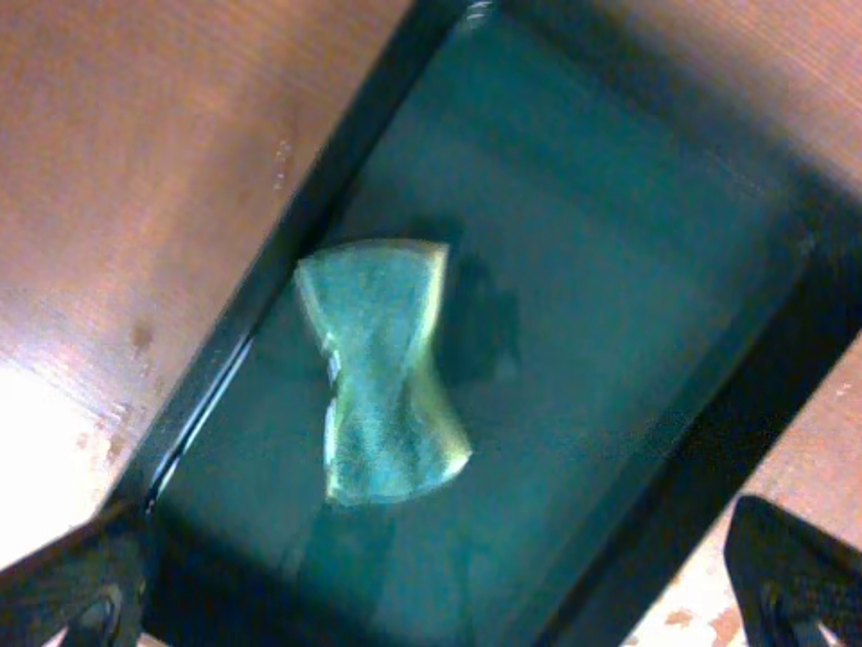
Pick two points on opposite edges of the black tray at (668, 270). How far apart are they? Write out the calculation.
True size ≈ 18.6 cm
Opposite edges: (262, 250), (701, 535)
Apparent size = sqrt((701 - 262)^2 + (535 - 250)^2) = 523 px
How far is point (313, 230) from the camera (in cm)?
22.5
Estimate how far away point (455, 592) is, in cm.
25.3
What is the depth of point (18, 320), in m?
0.23
